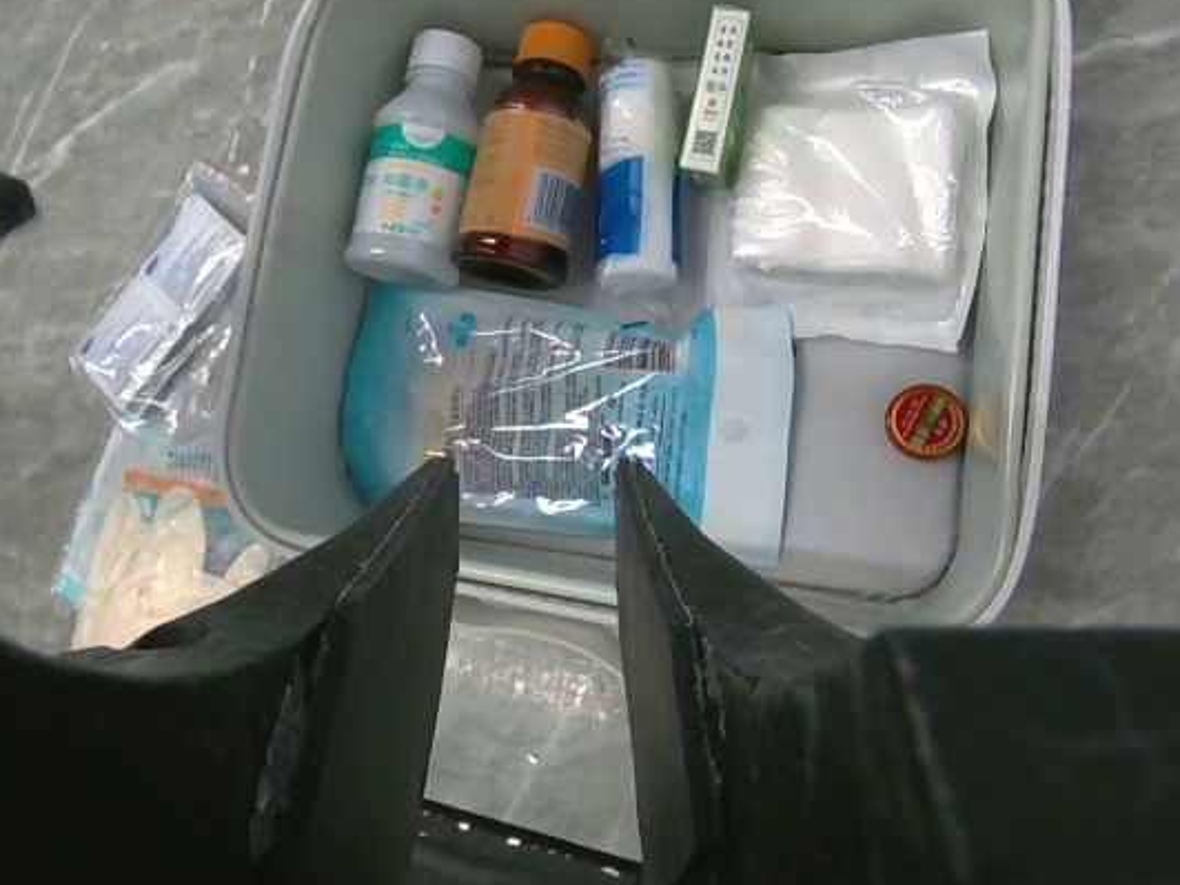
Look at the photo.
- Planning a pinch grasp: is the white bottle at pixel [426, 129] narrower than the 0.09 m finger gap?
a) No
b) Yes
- b
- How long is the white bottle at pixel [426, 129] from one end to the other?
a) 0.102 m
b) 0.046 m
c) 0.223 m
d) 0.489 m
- a
